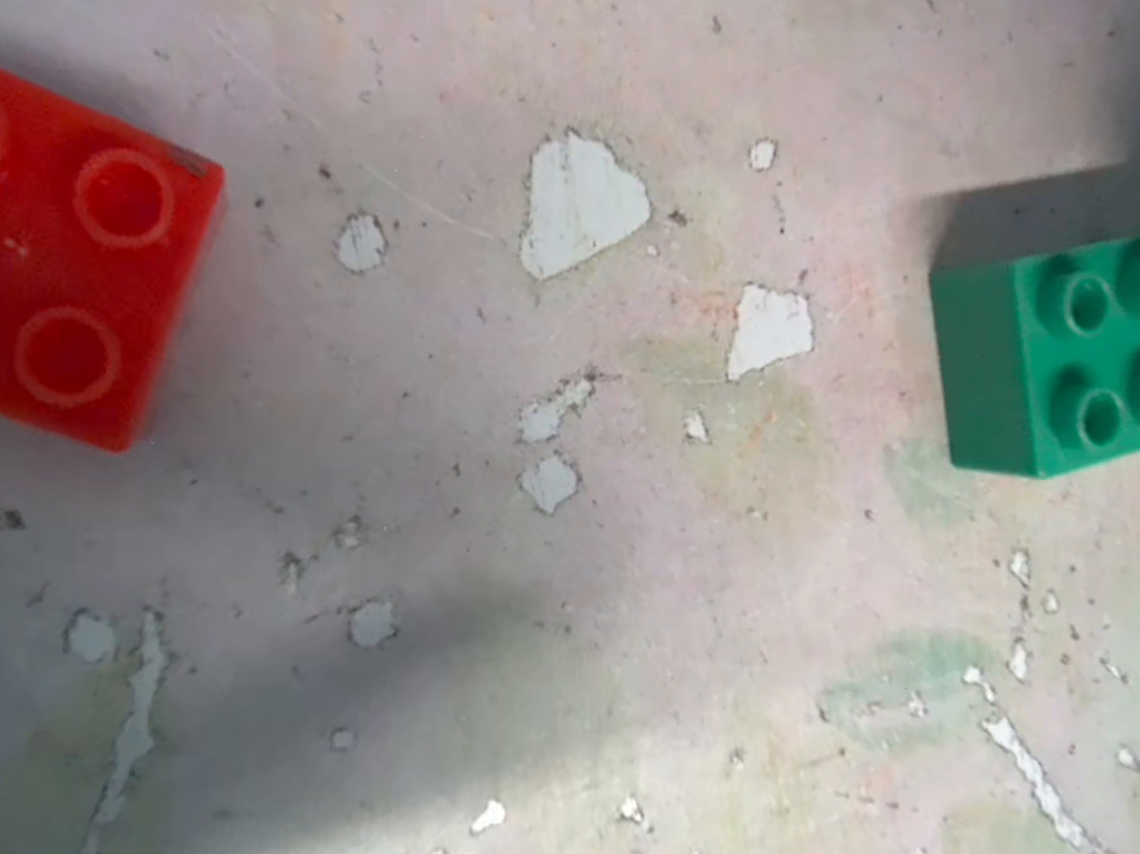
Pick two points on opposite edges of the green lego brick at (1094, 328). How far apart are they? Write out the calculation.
True size: about 2.9 cm
Edge pixels: (1079, 248), (1118, 456)
Size in the image = sqrt((1118 - 1079)^2 + (456 - 248)^2) = 212 px
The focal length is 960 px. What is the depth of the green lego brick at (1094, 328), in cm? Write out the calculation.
Distance from the camera = focal length * true size / size in the image = 960 * 2.9 / 212 = 13.1 cm
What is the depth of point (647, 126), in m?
0.139
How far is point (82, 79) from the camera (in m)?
0.115
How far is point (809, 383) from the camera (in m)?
0.150
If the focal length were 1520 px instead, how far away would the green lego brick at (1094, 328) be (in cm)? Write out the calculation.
Distance from the camera = focal length * true size / size in the image = 1520 * 2.9 / 212 = 20.8 cm
